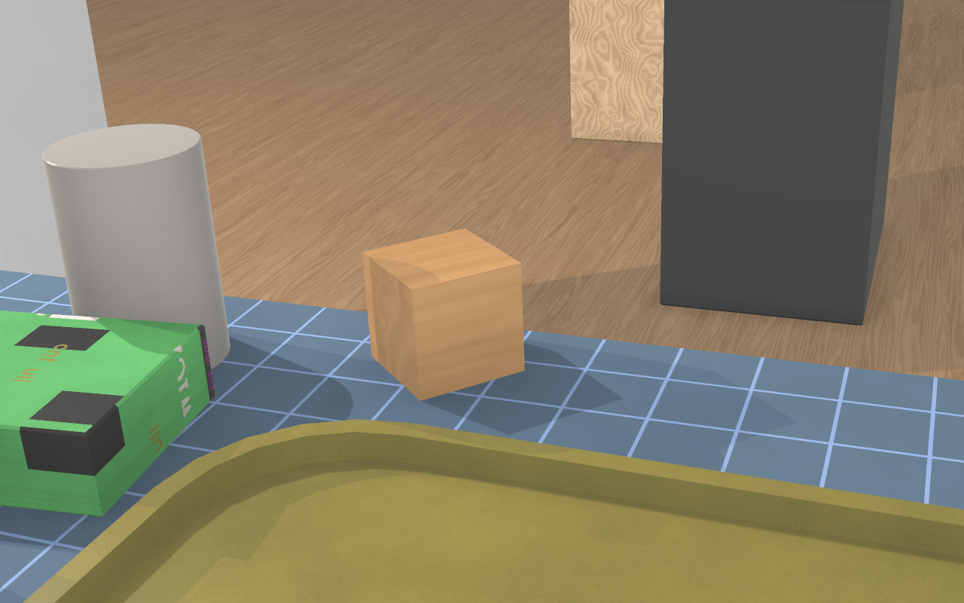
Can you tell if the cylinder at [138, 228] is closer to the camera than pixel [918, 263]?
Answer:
yes
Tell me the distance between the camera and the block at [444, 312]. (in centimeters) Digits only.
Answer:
39.5
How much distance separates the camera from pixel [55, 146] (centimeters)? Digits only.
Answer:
41.2
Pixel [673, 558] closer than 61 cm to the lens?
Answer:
yes
